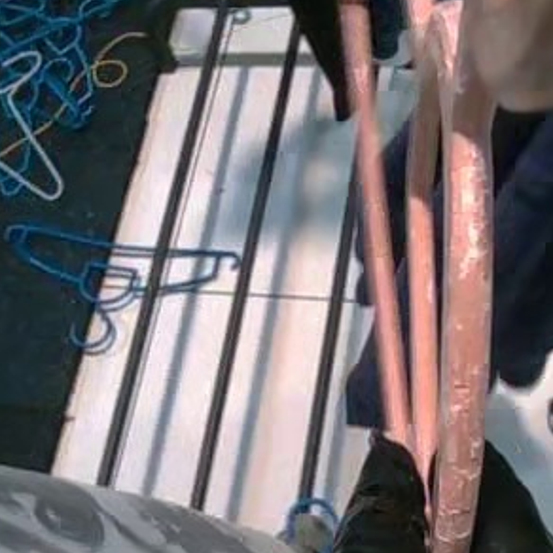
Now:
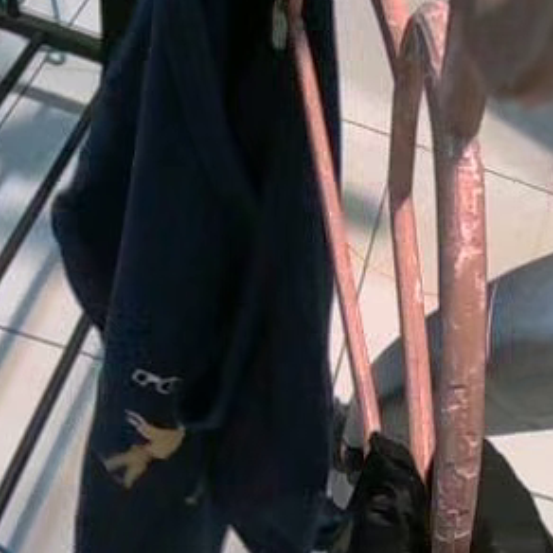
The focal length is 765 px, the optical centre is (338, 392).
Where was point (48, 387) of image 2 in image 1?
[322, 341]
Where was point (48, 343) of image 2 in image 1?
[310, 299]
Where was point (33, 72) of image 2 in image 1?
[226, 39]
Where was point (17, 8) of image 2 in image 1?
out of view
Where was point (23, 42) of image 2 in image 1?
[212, 14]
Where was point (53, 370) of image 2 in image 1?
[322, 323]
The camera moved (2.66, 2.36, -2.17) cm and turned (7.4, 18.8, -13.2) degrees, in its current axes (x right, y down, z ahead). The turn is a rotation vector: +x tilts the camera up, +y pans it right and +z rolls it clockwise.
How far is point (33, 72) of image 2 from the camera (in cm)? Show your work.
Match in image 1: (226, 39)
Lens distortion: small
Without the rotation = (226, 39) rotated by (-7.4, -18.8, 13.2) degrees = (42, 82)
Parallax in y = 82 - 72 = 10 px
Pixels from centre = 82 - 392 = -310 px
Depth = (focal length * move down - pixels from centre * move ahead) / parallax = (765 * 2.36 - (-310) * (-2.17)) / 10 = (1805.4 - 672.7) / 10 = 1132.7 / 10 = 113.3 cm
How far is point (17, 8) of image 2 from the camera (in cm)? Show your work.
Match in image 1: out of view, so can't triangulate
Depth by eye ≈ 99.9 cm
